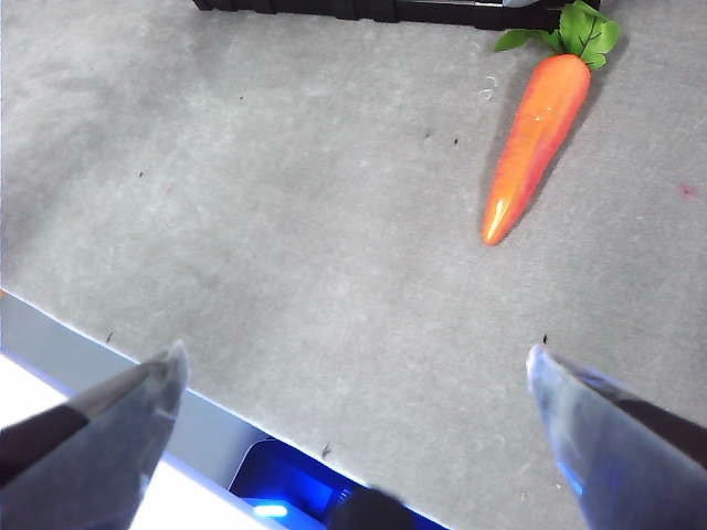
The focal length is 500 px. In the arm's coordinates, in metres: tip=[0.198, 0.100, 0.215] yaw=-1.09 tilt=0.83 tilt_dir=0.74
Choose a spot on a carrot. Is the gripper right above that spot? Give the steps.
Carrot: at (530, 144)
Going straight down, the gripper lands at: (448, 436)
Error right in the image ≈ 0.072 m
Error up in the image ≈ 0.181 m
Image right, in the arm's axes = (cos(yaw), sin(yaw)) = (cos(-1.09), sin(-1.09)) = (0.462, -0.887)
Image up, in the arm's axes = (-sin(yaw), cos(yaw)) = (0.887, 0.462)
Move = error right × image right + error up × image up = 0.072 × (0.462, -0.887) + 0.181 × (0.887, 0.462) = (0.194, 0.020) m
Goal = tip + move = (0.198, 0.100) + (0.194, 0.020) = (0.392, 0.120) m
Length of the move = √(0.194² + 0.020²) = 0.195 m
Lined up (within 0.02 m)? 0.195 ≥ 0.02, so no
